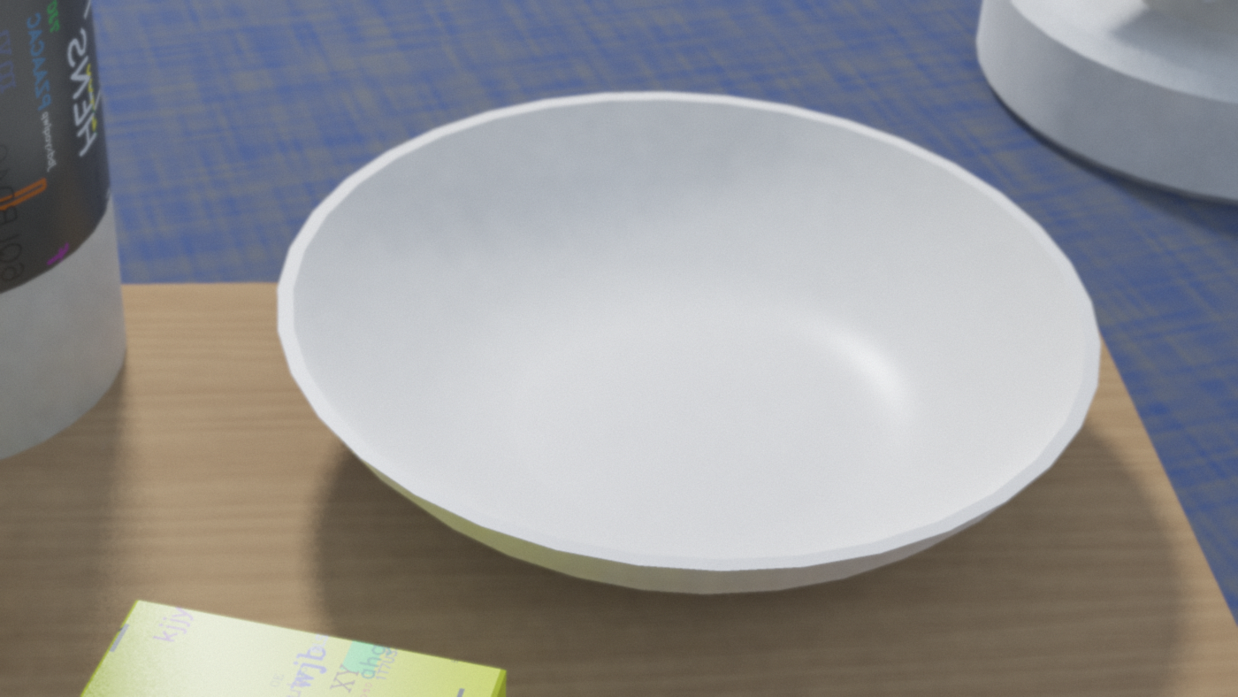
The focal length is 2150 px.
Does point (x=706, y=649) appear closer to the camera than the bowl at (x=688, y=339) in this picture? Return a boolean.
True
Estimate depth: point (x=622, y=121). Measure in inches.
About 20.0 in.
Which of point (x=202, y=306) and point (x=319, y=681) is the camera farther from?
Point (x=202, y=306).
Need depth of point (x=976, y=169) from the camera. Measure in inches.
About 22.2 in.
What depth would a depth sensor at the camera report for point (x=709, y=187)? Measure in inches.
About 20.0 in.
